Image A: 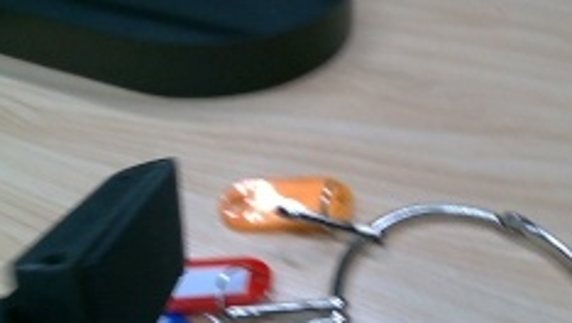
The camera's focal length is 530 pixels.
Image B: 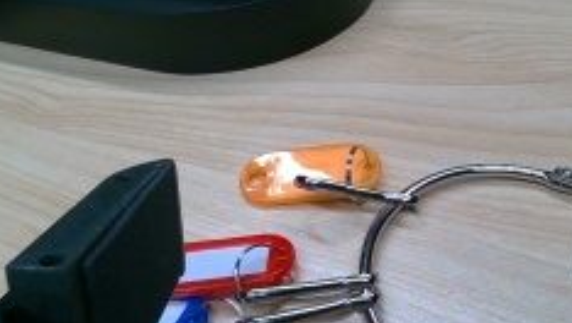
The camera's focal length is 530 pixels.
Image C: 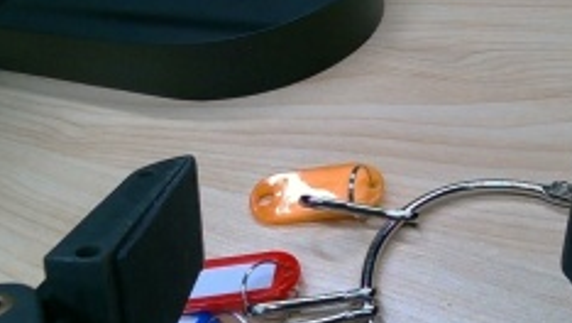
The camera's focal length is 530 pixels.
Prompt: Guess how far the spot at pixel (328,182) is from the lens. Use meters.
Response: 0.184

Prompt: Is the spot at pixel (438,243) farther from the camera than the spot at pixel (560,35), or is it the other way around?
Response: spot at pixel (560,35)

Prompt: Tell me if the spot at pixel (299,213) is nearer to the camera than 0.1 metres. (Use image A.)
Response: No.

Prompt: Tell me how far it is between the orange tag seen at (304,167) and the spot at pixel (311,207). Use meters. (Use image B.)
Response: 0.014

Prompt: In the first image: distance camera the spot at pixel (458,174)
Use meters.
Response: 0.207

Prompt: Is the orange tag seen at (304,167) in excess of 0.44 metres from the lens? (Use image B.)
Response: No.

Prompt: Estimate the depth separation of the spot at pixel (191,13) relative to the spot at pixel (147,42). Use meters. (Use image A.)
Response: 0.079

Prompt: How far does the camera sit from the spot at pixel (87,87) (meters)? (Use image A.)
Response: 0.264

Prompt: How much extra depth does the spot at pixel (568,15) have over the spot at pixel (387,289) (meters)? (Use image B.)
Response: 0.083

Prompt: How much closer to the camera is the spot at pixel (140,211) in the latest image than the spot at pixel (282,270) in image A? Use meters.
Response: 0.097

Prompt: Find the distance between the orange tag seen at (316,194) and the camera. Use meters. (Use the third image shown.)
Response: 0.183

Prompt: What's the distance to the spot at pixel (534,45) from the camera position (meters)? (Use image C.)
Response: 0.232

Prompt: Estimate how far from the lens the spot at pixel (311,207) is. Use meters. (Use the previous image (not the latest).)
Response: 0.173

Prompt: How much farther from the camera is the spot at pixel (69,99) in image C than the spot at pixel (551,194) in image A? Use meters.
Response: 0.081

